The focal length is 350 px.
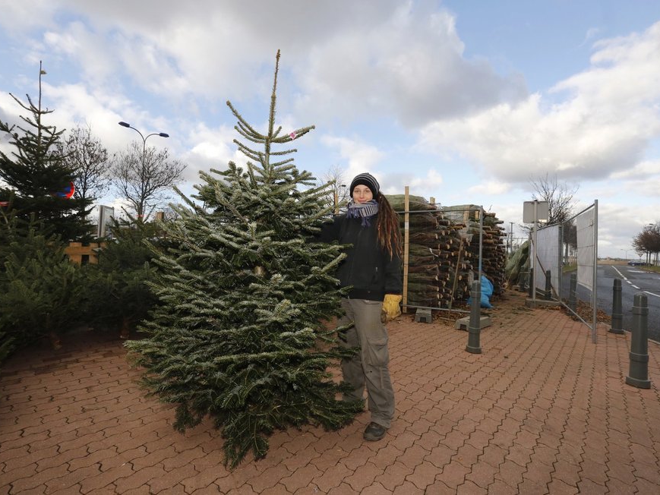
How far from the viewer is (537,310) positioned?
10215 millimetres

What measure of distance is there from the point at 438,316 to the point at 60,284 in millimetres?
7454

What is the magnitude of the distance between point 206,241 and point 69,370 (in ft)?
10.6

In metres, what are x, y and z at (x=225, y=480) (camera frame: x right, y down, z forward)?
(-0.69, 1.54, 2.28)

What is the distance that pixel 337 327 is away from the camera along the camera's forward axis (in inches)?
107

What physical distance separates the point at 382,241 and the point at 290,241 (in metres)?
0.83

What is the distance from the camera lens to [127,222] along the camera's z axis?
19.7 ft

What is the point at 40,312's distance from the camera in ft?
13.5

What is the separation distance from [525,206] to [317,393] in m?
10.9

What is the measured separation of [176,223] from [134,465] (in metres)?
1.73

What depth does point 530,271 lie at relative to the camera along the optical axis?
1199cm

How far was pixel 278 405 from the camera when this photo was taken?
2463mm

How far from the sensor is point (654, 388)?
4.33m

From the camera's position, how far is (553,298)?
35.6 feet

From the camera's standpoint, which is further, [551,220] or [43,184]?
[551,220]

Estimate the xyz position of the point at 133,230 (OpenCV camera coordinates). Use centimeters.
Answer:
(-353, -31, 615)

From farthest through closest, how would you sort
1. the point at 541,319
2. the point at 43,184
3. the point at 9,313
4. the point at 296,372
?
the point at 541,319 > the point at 43,184 > the point at 9,313 > the point at 296,372

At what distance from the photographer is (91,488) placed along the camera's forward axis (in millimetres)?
2183

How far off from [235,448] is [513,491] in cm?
191

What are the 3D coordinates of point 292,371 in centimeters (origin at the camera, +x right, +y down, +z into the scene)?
(-25, 83, 231)

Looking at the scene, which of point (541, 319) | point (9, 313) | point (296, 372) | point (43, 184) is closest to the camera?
point (296, 372)

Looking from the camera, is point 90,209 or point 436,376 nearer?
point 436,376

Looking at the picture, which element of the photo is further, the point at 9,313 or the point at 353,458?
the point at 9,313
